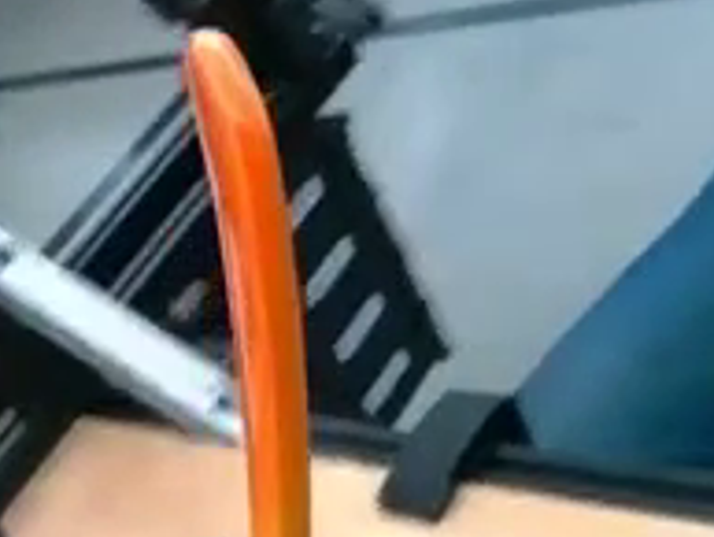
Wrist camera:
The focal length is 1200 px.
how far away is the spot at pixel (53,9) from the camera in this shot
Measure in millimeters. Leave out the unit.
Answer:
3600
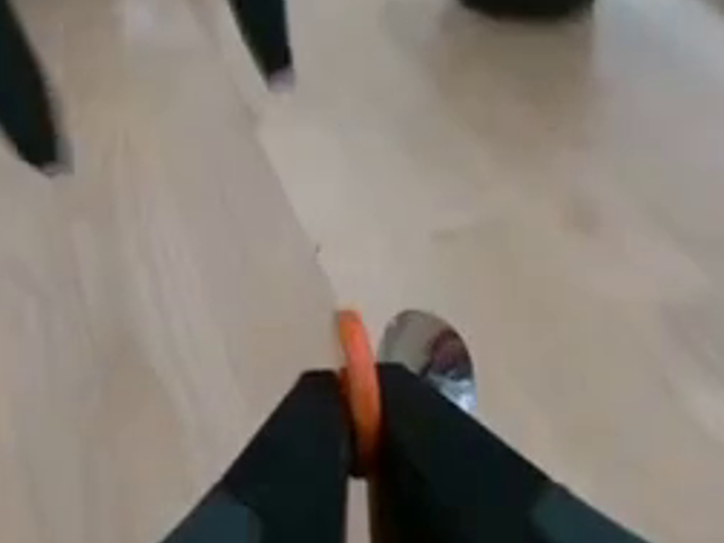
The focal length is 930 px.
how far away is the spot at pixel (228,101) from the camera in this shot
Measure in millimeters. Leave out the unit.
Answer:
449
